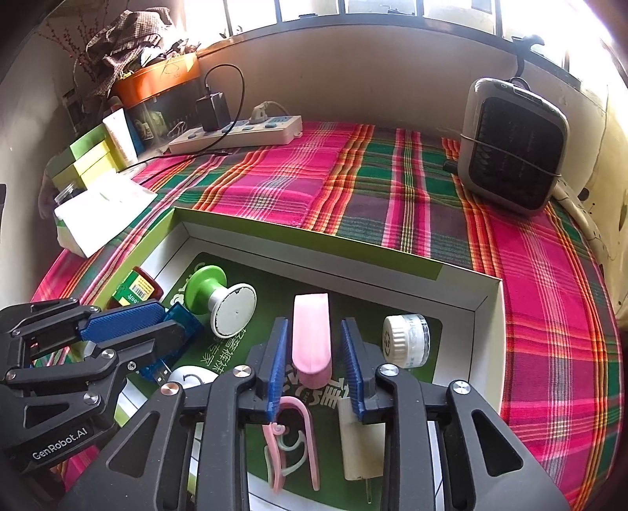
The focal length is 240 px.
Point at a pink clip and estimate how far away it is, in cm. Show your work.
Position in the image: (310, 320)
Endpoints: (292, 342), (330, 340)
Size in the image = sqrt((330 - 292)^2 + (342 - 340)^2) = 38 px
True size: about 1.8 cm
Distance from the camera = focal length * true size / size in the image = 240 * 1.8 / 38 = 11.4 cm
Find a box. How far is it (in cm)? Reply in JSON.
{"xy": [461, 302], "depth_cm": 12.4}
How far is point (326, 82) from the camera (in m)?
0.37
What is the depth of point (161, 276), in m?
0.17
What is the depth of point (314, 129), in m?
0.36
